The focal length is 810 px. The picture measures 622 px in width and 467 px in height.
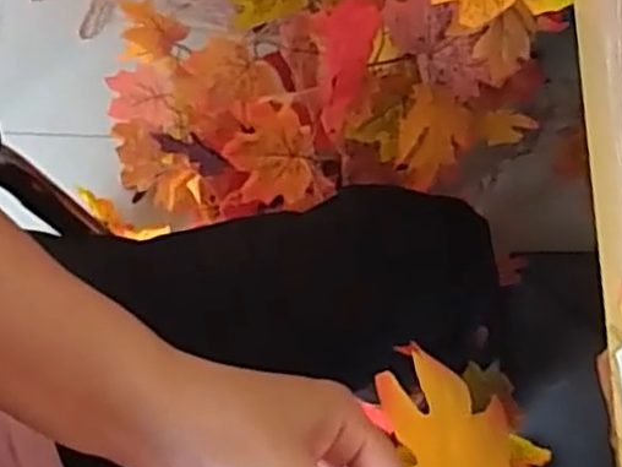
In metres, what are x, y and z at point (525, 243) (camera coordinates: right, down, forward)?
(0.299, 0.013, 1.113)

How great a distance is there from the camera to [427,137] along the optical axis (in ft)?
2.009

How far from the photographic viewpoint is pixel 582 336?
103.4 centimetres

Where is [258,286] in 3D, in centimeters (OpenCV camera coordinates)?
(-4.0, 4.1, 63.7)

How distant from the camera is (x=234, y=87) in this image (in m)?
0.808

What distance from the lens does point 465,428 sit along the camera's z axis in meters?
0.407

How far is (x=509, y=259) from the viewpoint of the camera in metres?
1.067

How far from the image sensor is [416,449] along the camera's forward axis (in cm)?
38.5

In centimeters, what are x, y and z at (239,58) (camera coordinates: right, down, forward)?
(-7.2, -17.8, 81.2)

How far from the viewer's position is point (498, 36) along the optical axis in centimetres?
52.2

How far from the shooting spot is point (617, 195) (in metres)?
0.351

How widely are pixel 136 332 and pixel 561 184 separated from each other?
0.955 metres

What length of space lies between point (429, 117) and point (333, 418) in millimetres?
326

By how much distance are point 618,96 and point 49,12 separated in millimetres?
1078

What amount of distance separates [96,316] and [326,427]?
10.1 cm

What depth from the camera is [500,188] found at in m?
1.151

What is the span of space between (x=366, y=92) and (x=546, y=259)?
0.603 metres
